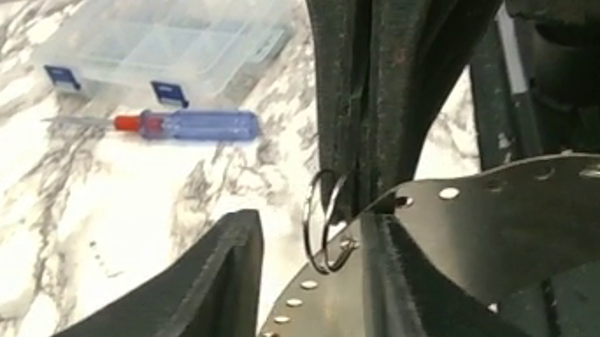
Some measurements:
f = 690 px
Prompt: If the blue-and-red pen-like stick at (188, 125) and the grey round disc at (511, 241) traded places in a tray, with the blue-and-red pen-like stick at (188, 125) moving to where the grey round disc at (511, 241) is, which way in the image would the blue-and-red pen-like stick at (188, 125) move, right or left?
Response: Right

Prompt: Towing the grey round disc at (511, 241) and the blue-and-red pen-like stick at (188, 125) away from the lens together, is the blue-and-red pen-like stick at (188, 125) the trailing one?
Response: No

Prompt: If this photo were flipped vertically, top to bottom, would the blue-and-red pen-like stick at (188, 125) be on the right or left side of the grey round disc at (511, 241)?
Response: Left

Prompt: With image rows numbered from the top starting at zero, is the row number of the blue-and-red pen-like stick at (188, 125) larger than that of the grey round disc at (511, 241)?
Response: No

